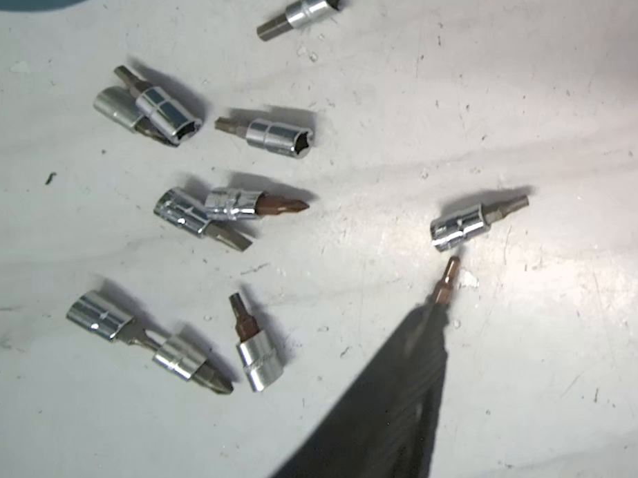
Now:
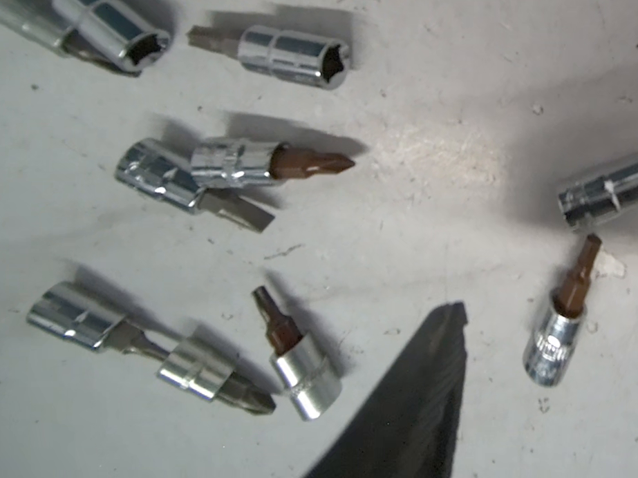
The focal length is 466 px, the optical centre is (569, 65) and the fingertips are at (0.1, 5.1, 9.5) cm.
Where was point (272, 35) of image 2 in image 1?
[267, 125]
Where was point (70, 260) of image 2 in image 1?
[99, 275]
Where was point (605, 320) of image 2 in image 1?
[465, 318]
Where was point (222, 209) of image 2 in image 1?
[219, 235]
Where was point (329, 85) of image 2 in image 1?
[298, 156]
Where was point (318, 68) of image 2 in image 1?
[293, 145]
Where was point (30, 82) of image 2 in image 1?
[101, 148]
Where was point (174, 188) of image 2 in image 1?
[190, 220]
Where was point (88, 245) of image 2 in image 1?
[116, 264]
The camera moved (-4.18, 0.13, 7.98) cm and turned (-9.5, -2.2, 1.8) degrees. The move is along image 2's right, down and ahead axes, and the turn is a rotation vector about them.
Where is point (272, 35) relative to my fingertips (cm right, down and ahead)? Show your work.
In image 1: (267, 125)
Lens distortion: small
Without the rotation = (267, 125) rotated by (9.5, 2.2, -1.8) degrees = (295, 56)
Disparity in x = 295 - 272 = 23 px
Pixels from centre = 295 - 569 = -274 px
Depth = (focal length * move right - pixels from centre * move ahead) / disparity = (466 * (-4.18) - (-274) * 7.98) / 23 = (-1947.88 - (-2186.52)) / 23 = 238.64 / 23 = 10.4 cm
Right of the camera = (x - centre x) * depth / focal length = (272 - 569) * 10.4 / 466 = -6.6 cm
Down from the camera = (y - centre y) * depth / focal length = (35 - 65) * 10.4 / 466 = -0.7 cm
Offset = (right, down, depth) - fingertips = (-6.6, -0.7, 10.4) - (0.1, 5.1, 9.5) = (-6.7, -5.8, 0.9) cm
If I closed now, would that point be between the fingertips? no
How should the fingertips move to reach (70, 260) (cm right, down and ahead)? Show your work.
In image 1: (99, 275)
Lens distortion: small
Without the rotation = (99, 275) rotated by (9.5, 2.2, -1.8) degrees = (164, 195)
Disparity in x = 164 - 70 = 94 px
Pixels from centre = 164 - 569 = -405 px
Depth = (focal length * move right - pixels from centre * move ahead) / disparity = (466 * (-4.18) - (-405) * 7.98) / 94 = (-1947.88 - (-3231.9)) / 94 = 1284.02 / 94 = 13.7 cm
Right of the camera ≈ -14.7 cm
Down from the camera ≈ 5.3 cm
Offset = (right, down, depth) - fingertips = (-14.7, 5.3, 13.7) - (0.1, 5.1, 9.5) = (-14.8, 0.2, 4.2) cm
If I closed now, would that point be between the fingertips? no
